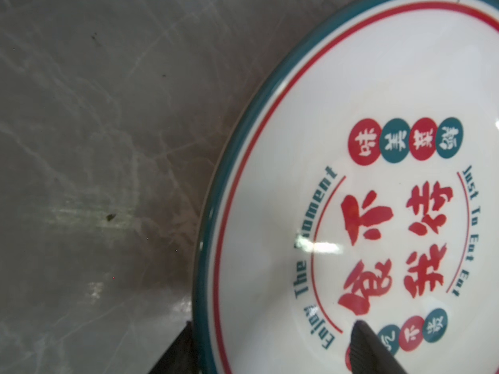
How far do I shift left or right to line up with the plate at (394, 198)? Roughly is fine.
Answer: right: 5 cm
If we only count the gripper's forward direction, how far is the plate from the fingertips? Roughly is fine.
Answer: around 5 cm
